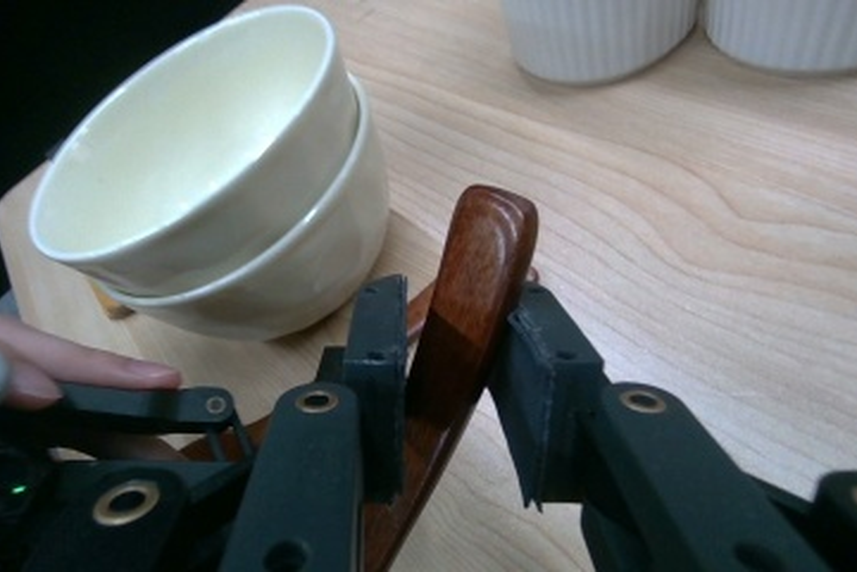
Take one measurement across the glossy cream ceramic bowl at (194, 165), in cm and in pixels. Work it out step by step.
True size: about 9.9 cm
Edges: (74, 266), (336, 48)
Size in pixels = sqrt((336 - 74)^2 + (266 - 48)^2) = 341 px
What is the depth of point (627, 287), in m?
0.18
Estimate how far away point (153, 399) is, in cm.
13.8
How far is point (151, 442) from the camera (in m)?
0.14
